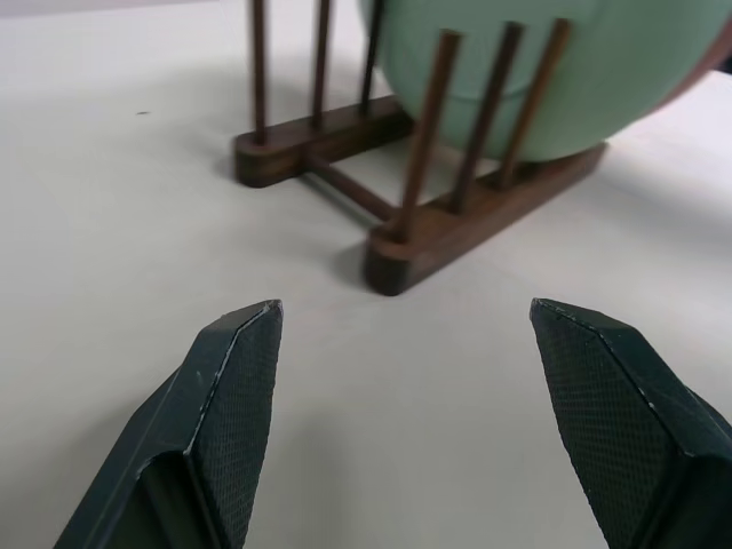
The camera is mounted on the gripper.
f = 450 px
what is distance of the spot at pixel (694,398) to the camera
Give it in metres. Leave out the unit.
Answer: 0.064
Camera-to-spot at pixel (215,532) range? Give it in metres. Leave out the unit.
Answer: 0.064
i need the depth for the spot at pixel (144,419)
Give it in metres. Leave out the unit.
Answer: 0.063
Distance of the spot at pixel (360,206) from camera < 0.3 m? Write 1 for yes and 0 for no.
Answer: 1
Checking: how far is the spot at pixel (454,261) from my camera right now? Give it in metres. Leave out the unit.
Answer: 0.209
